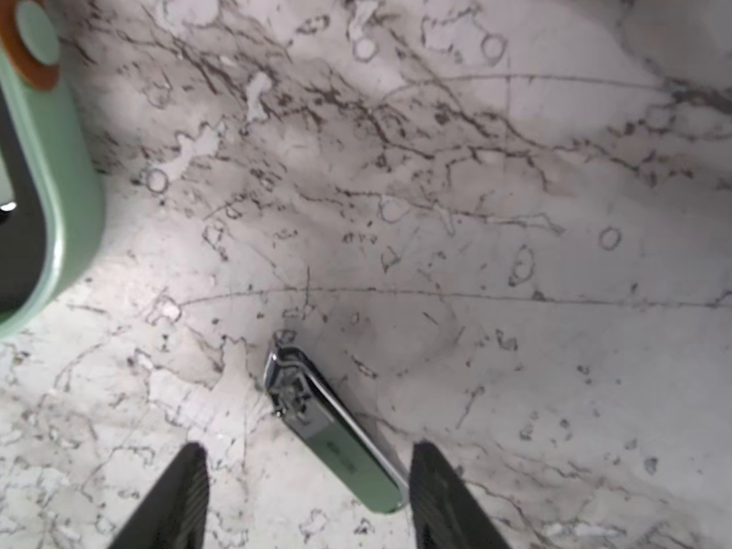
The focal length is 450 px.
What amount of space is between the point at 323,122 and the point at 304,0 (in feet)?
0.08

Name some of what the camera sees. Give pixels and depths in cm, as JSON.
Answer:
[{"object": "loose clipper", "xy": [331, 427], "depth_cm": 11.6}]

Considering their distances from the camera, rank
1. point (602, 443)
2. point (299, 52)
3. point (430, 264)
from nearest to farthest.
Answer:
point (299, 52)
point (430, 264)
point (602, 443)

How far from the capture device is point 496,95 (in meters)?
0.11

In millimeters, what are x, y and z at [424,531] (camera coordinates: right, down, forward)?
(10, 46, 94)

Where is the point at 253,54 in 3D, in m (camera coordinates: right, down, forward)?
(-0.026, -0.047, 0.094)

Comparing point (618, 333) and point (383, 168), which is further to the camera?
point (618, 333)

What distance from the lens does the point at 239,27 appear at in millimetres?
92

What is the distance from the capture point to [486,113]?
107 mm

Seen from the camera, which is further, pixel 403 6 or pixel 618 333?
pixel 618 333

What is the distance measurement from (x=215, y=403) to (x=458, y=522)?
0.07 meters

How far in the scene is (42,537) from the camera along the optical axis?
0.12 m

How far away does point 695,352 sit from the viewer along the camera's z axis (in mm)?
135

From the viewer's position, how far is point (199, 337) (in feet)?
0.37

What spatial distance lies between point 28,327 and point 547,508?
150mm

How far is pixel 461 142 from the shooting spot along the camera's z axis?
0.354 ft

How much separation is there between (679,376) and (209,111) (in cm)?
14.0

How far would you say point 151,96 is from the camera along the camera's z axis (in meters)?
0.09
